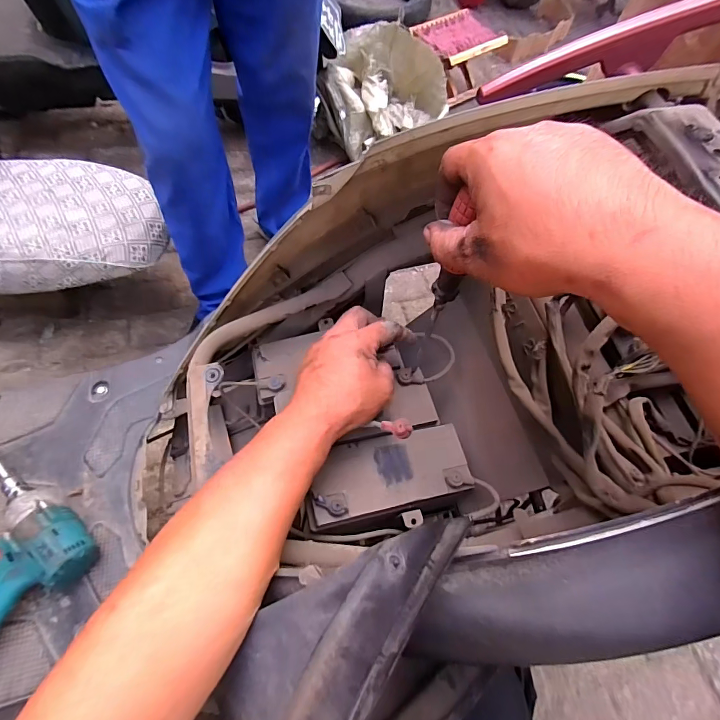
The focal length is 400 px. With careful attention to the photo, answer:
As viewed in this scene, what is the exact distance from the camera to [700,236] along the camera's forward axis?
155 millimetres

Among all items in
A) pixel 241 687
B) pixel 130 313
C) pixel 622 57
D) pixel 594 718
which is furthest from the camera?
pixel 130 313

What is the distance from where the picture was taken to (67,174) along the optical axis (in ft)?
2.831

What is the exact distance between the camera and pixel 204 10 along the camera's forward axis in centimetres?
58.6

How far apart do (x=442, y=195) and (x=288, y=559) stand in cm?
31.3

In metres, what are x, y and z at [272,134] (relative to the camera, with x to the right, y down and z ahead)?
(-0.188, -0.486, 0.860)

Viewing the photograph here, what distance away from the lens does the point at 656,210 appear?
165 millimetres

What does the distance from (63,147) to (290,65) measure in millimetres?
1181

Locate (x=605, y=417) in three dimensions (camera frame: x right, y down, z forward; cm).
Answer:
(19.5, 4.6, 31.7)

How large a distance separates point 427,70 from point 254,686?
67.77 inches

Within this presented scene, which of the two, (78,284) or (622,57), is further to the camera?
(78,284)

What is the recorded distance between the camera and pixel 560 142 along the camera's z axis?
19.8 centimetres

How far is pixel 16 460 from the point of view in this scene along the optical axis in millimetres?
543

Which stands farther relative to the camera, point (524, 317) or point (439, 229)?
point (524, 317)

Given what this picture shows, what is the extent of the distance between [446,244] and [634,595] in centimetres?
22.3

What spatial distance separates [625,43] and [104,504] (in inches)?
28.97

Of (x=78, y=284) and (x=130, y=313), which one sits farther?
(x=130, y=313)

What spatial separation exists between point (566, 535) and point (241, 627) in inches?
8.62

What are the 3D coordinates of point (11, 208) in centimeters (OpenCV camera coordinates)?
(-71.2, -30.9, 81.5)

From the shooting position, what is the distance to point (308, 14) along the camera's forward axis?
0.634m

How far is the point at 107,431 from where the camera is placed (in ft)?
1.835

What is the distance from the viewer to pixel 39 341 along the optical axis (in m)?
0.979

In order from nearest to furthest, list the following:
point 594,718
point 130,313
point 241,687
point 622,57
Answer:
point 241,687, point 622,57, point 594,718, point 130,313
